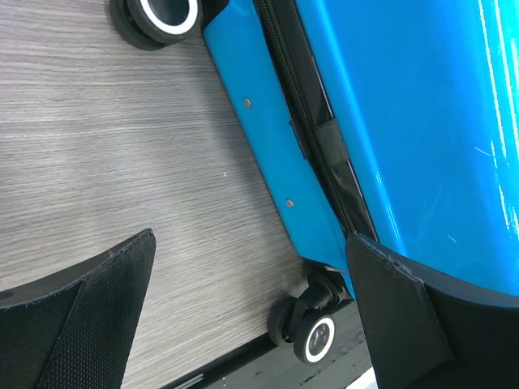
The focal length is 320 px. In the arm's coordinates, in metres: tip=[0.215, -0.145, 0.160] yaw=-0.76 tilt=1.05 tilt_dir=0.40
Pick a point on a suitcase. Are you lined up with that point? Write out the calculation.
Suitcase: pixel (375, 105)
Spot straight below the gripper: (153, 223)
Offset right in the image ≈ 0.077 m
Offset up in the image ≈ 0.073 m
Image right, in the arm's axes = (cos(yaw), sin(yaw)) = (cos(-0.76), sin(-0.76)) = (0.725, -0.689)
Image up, in the arm's axes = (-sin(yaw), cos(yaw)) = (0.689, 0.725)
Move = offset right × image right + offset up × image up = 0.077 × (0.725, -0.689) + 0.073 × (0.689, 0.725) = (0.106, 0.000) m
Goal = tip + move = (0.215, -0.145) + (0.106, 0.000) = (0.321, -0.145) m
Length of the move = √(0.106² + 0.000²) = 0.106 m
Lined up (within 0.02 m)? 0.106 ≥ 0.02, so no
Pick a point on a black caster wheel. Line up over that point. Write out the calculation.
Black caster wheel: pixel (316, 330)
Spot straight below the gripper: (153, 223)
Offset right in the image ≈ 0.146 m
Offset up in the image ≈ -0.107 m
Image right, in the arm's axes = (cos(yaw), sin(yaw)) = (cos(-0.76), sin(-0.76)) = (0.725, -0.689)
Image up, in the arm's axes = (-sin(yaw), cos(yaw)) = (0.689, 0.725)
Move = offset right × image right + offset up × image up = 0.146 × (0.725, -0.689) + (-0.107) × (0.689, 0.725) = (0.032, -0.178) m
Goal = tip + move = (0.215, -0.145) + (0.032, -0.178) = (0.247, -0.323) m
Length of the move = √(0.032² + (-0.178)²) = 0.181 m
Lined up before moving (within 0.02 m)? 0.181 ≥ 0.02, so no
